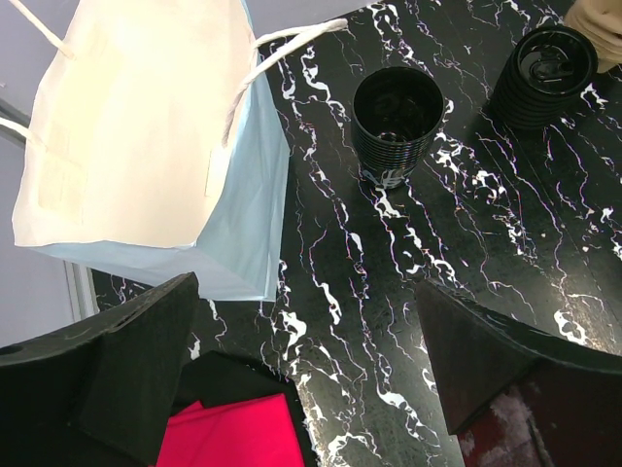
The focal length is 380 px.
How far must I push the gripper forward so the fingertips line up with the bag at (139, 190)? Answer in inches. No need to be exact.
approx. 8 in

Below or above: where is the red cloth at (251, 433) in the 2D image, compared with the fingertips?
below

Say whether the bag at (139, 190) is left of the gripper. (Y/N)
Y

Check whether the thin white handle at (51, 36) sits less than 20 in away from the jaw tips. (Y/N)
Y

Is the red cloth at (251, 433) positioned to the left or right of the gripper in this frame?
left

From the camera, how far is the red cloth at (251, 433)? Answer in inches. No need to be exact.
approx. 15 in

